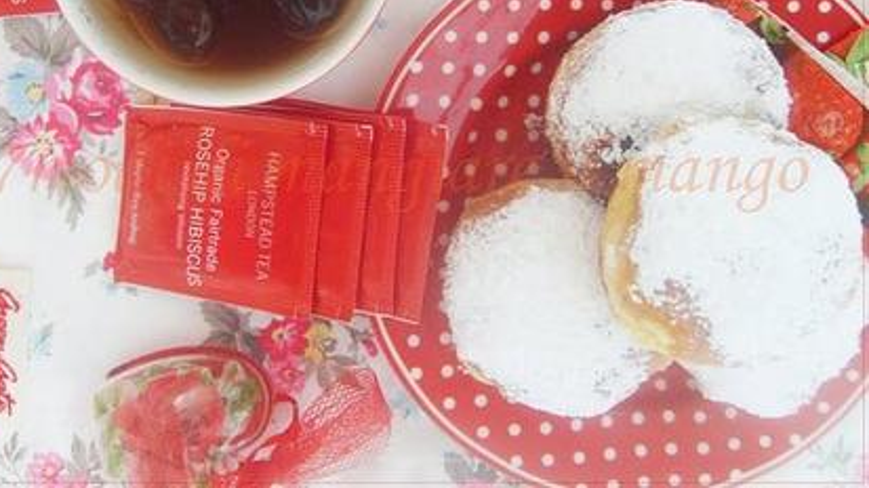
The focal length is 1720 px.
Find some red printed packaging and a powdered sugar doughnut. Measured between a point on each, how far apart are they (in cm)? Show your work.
Red printed packaging: pixel (339, 209), depth ≈ 59.2 cm
Powdered sugar doughnut: pixel (655, 85), depth ≈ 56.8 cm
Offset in the image plane ≈ 11.3 cm
Depth offset = 59.2 − 56.8 = 2.4 cm
Total distance = √(offset in the image plane² + depth offset²) = √(11.3² + 2.4²) = 11.6 cm
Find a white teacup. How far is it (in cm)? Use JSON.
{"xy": [118, 26], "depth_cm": 51.8}
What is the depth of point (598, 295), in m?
0.578
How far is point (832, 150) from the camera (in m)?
0.588
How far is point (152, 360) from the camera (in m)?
0.601
